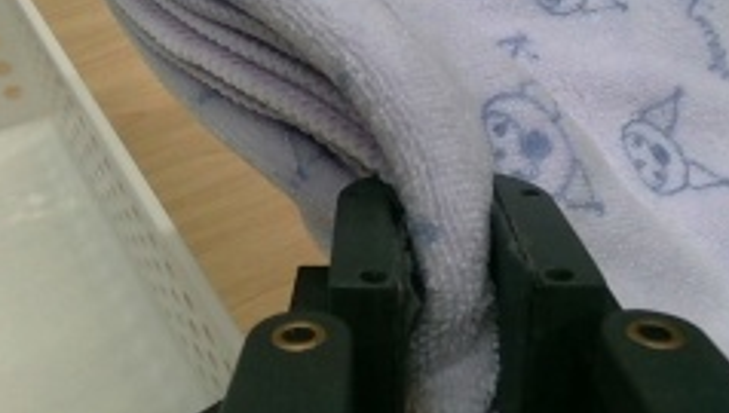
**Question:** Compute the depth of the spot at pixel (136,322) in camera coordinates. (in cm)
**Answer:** It's roughly 28.9 centimeters from the lens.

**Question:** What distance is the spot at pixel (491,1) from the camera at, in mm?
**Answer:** I'd estimate 152 millimeters.

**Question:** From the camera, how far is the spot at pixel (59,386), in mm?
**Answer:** 269 millimeters from the camera.

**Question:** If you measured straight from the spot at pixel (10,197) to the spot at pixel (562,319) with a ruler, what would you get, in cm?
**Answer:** Roughly 32.6 centimeters in a straight line.

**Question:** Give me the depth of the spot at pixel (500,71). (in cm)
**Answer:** About 13.7 centimeters from the camera.

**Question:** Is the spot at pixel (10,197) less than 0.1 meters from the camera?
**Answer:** No

